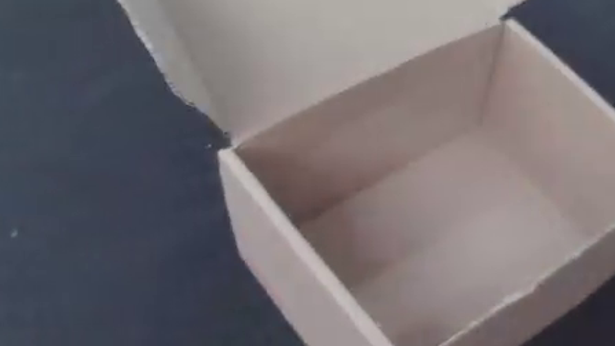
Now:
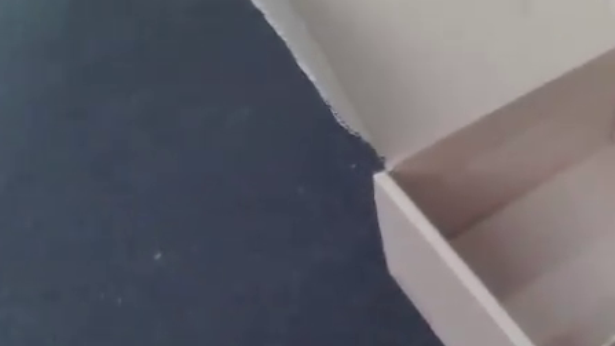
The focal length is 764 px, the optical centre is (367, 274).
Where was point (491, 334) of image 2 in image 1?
[339, 320]
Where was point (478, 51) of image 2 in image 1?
[337, 27]
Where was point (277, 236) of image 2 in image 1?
[128, 218]
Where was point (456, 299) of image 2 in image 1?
[303, 283]
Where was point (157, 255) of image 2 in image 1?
[11, 237]
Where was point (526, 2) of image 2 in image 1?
out of view
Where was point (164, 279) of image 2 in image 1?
[17, 261]
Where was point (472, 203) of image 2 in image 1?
[326, 185]
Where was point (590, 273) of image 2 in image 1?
[450, 259]
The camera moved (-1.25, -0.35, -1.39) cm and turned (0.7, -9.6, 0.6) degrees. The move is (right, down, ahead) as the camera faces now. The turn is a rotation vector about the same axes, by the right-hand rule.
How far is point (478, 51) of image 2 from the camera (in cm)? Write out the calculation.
Same point in image 1: (337, 27)
Lens distortion: too large to triangulate
Depth ~ 35.6 cm
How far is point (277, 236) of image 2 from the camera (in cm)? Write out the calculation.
Same point in image 1: (128, 218)
Lens distortion: too large to triangulate
Depth ~ 43.6 cm
